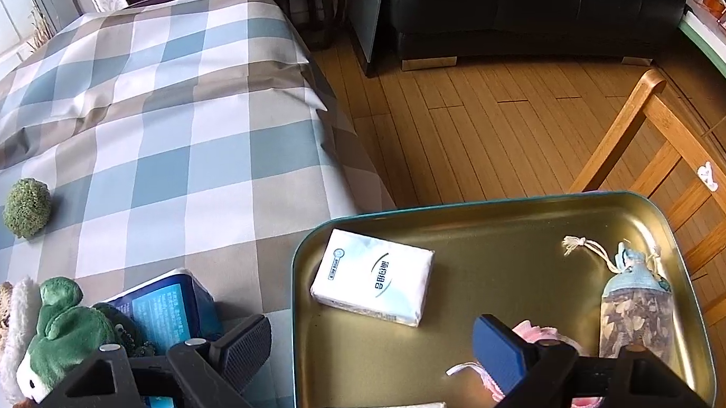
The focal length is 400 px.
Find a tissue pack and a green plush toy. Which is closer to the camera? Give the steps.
Tissue pack: at (373, 277), depth ≈ 24.8 cm
Green plush toy: at (55, 334), depth ≈ 14.2 cm
Compare the depths: 14.2 < 24.8
Closer to the camera: green plush toy
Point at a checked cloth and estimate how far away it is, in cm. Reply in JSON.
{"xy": [170, 139], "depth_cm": 34.9}
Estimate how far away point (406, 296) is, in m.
0.24
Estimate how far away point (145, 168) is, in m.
0.33
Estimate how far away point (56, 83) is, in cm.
39.3
